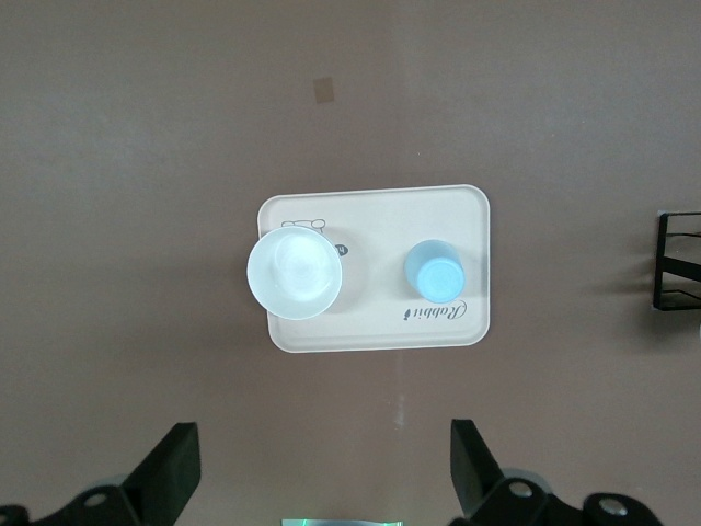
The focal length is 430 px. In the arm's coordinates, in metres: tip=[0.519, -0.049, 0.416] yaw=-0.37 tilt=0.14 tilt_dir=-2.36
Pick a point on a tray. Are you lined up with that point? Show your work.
Tray: at (374, 227)
Where the gripper would land: (364, 247)
Offset right in the image ≈ 0.014 m
Offset up in the image ≈ 0.027 m
Image right, in the arm's axes = (cos(yaw), sin(yaw)) = (cos(-0.37), sin(-0.37)) = (0.932, -0.362)
Image up, in the arm's axes = (-sin(yaw), cos(yaw)) = (0.362, 0.932)
Move = offset right · image right + offset up · image up = 0.014 · (0.932, -0.362) + 0.027 · (0.362, 0.932) = (0.023, 0.020) m
New position = tip + move = (0.519, -0.049) + (0.023, 0.020) = (0.542, -0.029) m
Distance to move = √(0.023² + 0.020²) = 0.030 m
Lined up (within 0.02 m)? 0.030 ≥ 0.02, so no
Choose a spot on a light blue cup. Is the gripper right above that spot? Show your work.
Light blue cup: at (434, 273)
Where the gripper would land: (364, 247)
Offset right in the image ≈ 0.084 m
Offset up in the image ≈ -0.017 m
Image right, in the arm's axes = (cos(yaw), sin(yaw)) = (cos(-0.37), sin(-0.37)) = (0.932, -0.362)
Image up, in the arm's axes = (-sin(yaw), cos(yaw)) = (0.362, 0.932)
Move = offset right · image right + offset up · image up = 0.084 · (0.932, -0.362) + (-0.017) · (0.362, 0.932) = (0.072, -0.046) m
New position = tip + move = (0.519, -0.049) + (0.072, -0.046) = (0.591, -0.095) m
Distance to move = √(0.072² + (-0.046)²) = 0.085 m
Lined up (within 0.02 m)? 0.085 ≥ 0.02, so no
